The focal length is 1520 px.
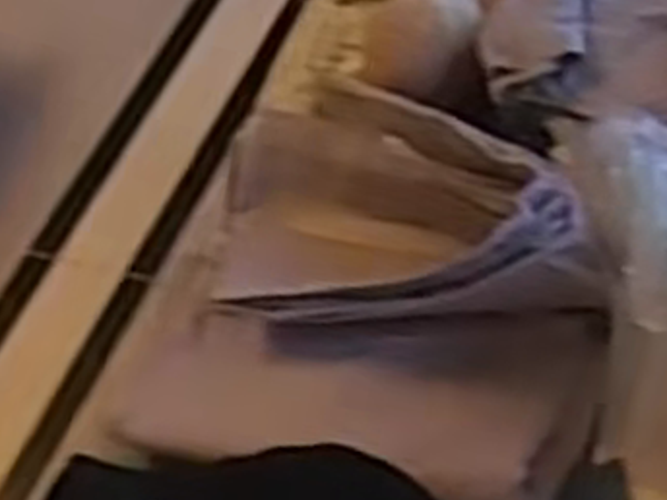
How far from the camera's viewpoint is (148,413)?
1000 millimetres

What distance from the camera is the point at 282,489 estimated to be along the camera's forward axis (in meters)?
0.920

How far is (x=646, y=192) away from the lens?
40.65 inches

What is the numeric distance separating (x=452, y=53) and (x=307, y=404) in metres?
0.336

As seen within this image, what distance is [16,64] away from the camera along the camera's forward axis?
213.1 cm

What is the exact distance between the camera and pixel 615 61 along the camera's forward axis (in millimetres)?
1133

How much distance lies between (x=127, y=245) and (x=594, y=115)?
0.906 meters

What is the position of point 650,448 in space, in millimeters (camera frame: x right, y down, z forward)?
(219, 138, 1031)

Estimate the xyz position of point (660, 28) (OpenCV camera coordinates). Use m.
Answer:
(0.246, -0.169, 1.135)

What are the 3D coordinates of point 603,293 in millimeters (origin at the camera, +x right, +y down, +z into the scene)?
(191, 30, 1063)

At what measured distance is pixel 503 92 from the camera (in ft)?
3.812

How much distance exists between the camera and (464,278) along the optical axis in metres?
1.000

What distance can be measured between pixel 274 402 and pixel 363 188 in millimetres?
231

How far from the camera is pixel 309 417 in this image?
1.005 meters

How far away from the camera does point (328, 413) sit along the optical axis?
39.67 inches
